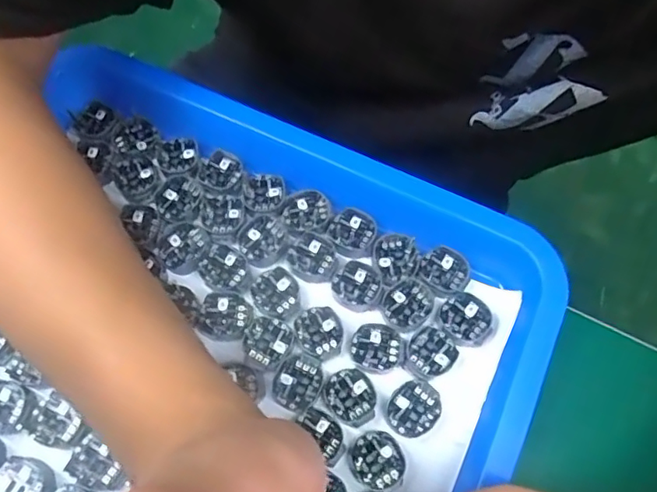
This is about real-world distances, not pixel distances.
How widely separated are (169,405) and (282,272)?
5.66 inches

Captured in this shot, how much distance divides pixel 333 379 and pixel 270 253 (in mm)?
78

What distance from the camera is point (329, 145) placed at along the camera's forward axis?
33.8cm

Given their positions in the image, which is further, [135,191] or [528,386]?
[135,191]

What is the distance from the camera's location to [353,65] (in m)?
0.35

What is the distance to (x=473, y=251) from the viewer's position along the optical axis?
0.31m

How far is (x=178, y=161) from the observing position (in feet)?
1.10

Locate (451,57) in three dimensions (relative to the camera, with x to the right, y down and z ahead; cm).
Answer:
(6.8, -10.5, 30.8)

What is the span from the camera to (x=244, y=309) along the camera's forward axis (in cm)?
30.1

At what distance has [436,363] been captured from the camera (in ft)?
0.96

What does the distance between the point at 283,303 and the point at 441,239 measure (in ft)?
0.32

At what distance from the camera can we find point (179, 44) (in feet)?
1.97

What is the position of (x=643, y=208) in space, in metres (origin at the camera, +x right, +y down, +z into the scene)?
(0.621, -0.075, 1.095)

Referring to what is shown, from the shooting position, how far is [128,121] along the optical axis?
34.2cm

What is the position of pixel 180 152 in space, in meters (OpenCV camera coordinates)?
(-0.090, -0.057, 0.337)

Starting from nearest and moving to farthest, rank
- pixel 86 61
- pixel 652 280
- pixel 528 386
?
pixel 528 386 < pixel 86 61 < pixel 652 280

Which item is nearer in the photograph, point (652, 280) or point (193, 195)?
point (193, 195)

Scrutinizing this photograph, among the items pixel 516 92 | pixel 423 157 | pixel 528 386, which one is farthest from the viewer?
pixel 423 157

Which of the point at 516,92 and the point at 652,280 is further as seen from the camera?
the point at 652,280

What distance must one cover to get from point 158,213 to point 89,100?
9.5 centimetres

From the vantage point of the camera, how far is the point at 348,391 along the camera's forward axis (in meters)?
0.29

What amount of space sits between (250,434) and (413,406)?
16.4 centimetres

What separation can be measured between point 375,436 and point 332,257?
98 millimetres
